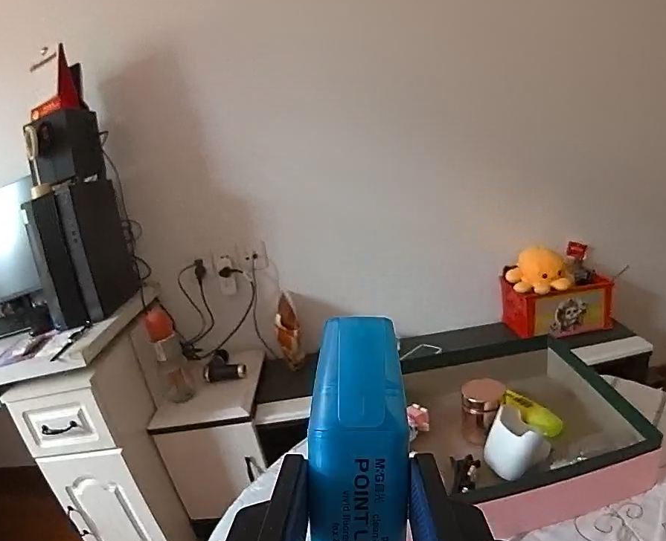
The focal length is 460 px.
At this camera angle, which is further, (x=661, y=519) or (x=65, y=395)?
(x=65, y=395)

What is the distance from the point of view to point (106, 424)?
36.10 inches

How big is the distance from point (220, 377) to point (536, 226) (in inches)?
43.16

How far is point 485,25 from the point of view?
125.6cm

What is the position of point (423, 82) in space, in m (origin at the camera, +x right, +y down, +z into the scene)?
(0.264, -0.579, 1.296)

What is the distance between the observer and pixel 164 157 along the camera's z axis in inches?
51.72

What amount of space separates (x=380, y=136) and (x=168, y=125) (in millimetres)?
636

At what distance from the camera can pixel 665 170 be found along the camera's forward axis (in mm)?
1360

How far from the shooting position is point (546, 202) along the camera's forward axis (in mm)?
1382

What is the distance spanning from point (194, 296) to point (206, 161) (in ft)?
1.381

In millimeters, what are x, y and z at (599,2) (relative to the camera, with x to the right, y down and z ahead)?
(907, -1010, 1228)

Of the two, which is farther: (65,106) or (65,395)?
(65,106)

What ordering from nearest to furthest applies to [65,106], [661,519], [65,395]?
[661,519] < [65,395] < [65,106]

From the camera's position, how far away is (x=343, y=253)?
1.397 meters

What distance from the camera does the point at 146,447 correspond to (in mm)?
1067

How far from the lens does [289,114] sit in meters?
1.304

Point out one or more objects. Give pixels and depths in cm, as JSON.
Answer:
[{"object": "blue highlighter", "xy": [358, 456], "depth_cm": 9.7}, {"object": "white cup", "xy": [514, 449], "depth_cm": 33.9}]

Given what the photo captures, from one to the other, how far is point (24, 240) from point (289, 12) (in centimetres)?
104.7
